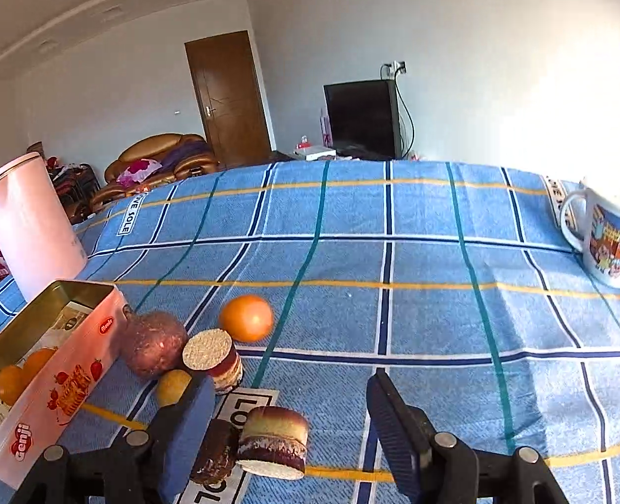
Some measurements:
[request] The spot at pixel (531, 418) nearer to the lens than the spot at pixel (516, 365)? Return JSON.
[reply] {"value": true}
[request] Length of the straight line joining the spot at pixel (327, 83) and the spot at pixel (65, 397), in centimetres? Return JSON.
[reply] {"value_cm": 261.6}
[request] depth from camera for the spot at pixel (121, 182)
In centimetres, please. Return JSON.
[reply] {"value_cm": 297.4}
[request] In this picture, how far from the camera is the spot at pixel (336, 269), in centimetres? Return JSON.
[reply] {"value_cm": 27.6}
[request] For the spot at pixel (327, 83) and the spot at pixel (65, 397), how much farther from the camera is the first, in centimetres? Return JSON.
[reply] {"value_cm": 210.8}
